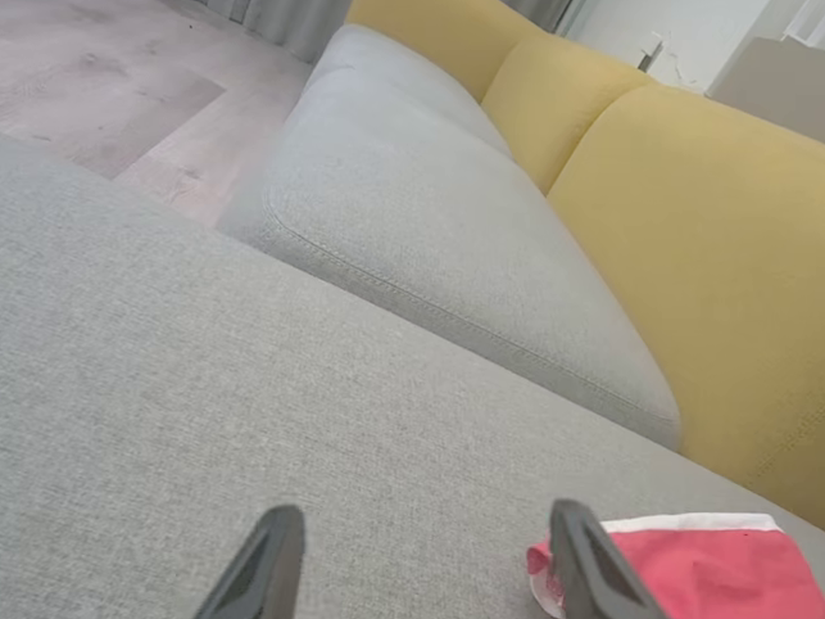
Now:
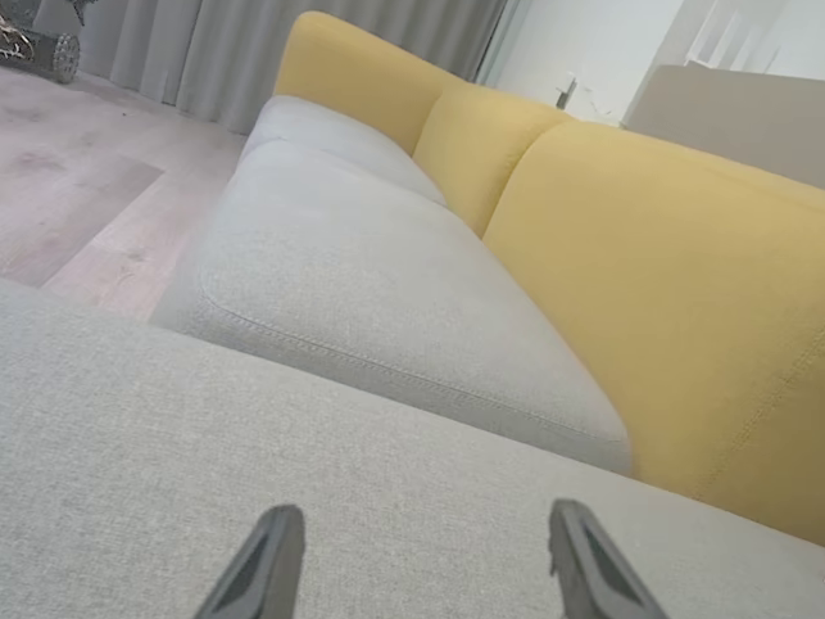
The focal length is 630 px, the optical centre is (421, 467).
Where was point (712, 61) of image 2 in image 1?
[811, 39]
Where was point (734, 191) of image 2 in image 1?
out of view
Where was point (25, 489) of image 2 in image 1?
[104, 376]
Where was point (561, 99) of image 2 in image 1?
[644, 61]
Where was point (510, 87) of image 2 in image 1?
[592, 43]
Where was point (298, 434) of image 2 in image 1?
[371, 362]
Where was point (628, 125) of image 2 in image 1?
[714, 95]
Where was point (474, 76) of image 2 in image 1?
[554, 26]
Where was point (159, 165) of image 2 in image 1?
[222, 83]
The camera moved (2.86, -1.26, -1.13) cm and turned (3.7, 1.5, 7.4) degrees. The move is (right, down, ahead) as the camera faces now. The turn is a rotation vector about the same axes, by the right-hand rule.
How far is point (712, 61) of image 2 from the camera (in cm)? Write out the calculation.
In image 1: (811, 39)
Lens distortion: too large to triangulate
Depth by eye: about 167.0 cm
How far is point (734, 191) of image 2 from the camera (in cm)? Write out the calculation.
In image 1: out of view, so can't triangulate
Depth by eye: about 83.6 cm
